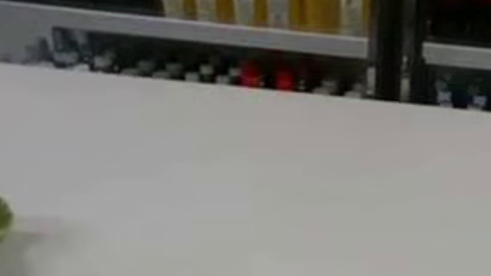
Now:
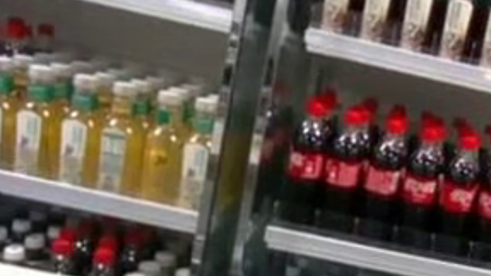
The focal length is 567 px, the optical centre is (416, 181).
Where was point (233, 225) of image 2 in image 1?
[397, 46]
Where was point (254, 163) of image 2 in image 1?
out of view
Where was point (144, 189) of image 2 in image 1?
[309, 22]
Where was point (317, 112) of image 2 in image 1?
out of view
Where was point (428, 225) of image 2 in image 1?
out of view
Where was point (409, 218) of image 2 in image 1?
out of view
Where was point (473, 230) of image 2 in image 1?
out of view
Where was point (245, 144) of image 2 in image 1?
out of view
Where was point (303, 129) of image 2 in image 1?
out of view
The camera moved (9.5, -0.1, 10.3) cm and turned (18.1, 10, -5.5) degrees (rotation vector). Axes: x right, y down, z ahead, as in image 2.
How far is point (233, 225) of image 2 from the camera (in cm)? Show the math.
Match in image 1: (397, 46)
Lens distortion: small
Corrected for the turn = (397, 46) rotated by (-18.1, -10, 5.5) degrees = (302, 221)
Disparity in x = 302 − 233 = 69 px
Pixels from centre = 302 − 416 = -114 px
Depth = (focal length × move right − pixels from centre × move ahead) / disparity = (567 × 9.5 − (-114) × 10.3) / 69 = (5386.5 − (-1174.2)) / 69 = 6560.7 / 69 = 95.1 cm
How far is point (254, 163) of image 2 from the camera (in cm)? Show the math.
Match in image 1: out of view, so can't triangulate
Depth ≈ 90.3 cm
